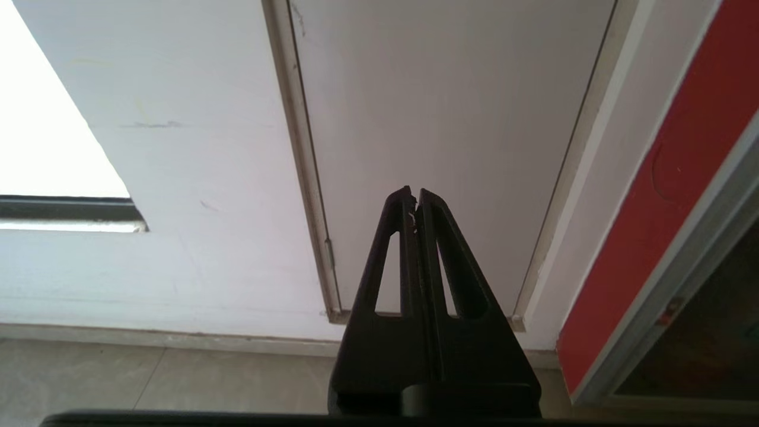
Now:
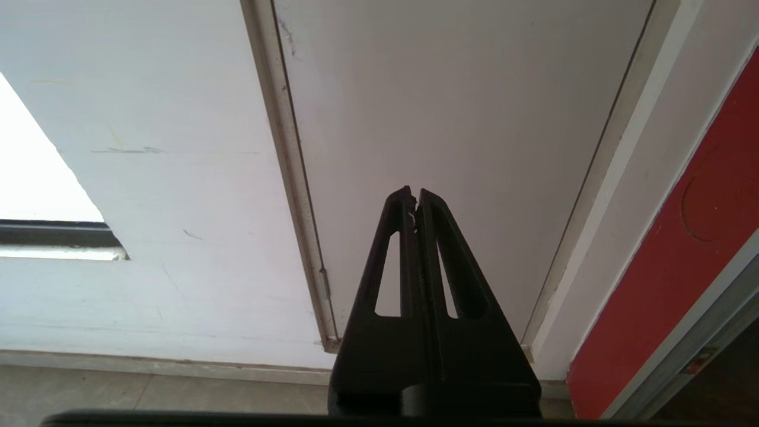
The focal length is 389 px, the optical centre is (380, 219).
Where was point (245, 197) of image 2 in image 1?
[258, 169]
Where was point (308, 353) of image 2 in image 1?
[313, 324]
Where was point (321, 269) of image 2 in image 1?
[326, 240]
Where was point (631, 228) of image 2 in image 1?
[610, 196]
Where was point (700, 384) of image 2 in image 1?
[672, 336]
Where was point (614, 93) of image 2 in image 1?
[590, 69]
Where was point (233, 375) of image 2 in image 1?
[243, 347]
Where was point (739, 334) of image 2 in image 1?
[701, 284]
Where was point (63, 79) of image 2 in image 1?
[97, 58]
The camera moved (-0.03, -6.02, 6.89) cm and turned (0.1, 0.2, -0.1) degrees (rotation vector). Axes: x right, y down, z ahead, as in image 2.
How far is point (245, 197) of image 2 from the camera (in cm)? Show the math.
In image 1: (258, 169)
Lens distortion: small
With the camera's turn undone = (258, 169) rotated by (-0.1, -0.2, 0.1) degrees = (257, 169)
Disparity in y = 169 - 197 = -28 px
Pixels from centre = 169 - 219 = -50 px
Depth = (focal length * move down - pixels from centre * move ahead) / disparity = (389 * (-6.02) - (-50) * 6.89) / (-28) = (-2341.78 - (-344.5)) / (-28) = -1997.28 / (-28) = 71.3 cm
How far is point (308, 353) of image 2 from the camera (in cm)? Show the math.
In image 1: (313, 324)
Lens distortion: small
With the camera's turn undone = (313, 324) rotated by (-0.1, -0.2, 0.1) degrees = (311, 325)
Disparity in y = 325 - 353 = -28 px
Pixels from centre = 325 - 219 = 106 px
Depth = (focal length * move down - pixels from centre * move ahead) / disparity = (389 * (-6.02) - 106 * 6.89) / (-28) = (-2341.78 - 730.34) / (-28) = -3072.12 / (-28) = 109.7 cm
